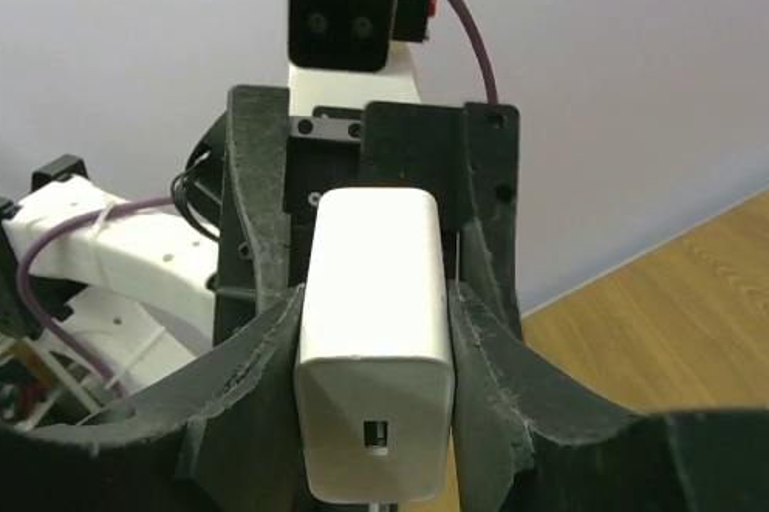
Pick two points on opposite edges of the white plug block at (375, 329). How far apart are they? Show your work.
True size ≈ 7.4 cm
Edges: (375, 189), (375, 501)
Size in the image = 501 - 189 = 312 px
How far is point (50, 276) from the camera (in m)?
0.434
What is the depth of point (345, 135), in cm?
23.4
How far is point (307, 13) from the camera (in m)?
0.244
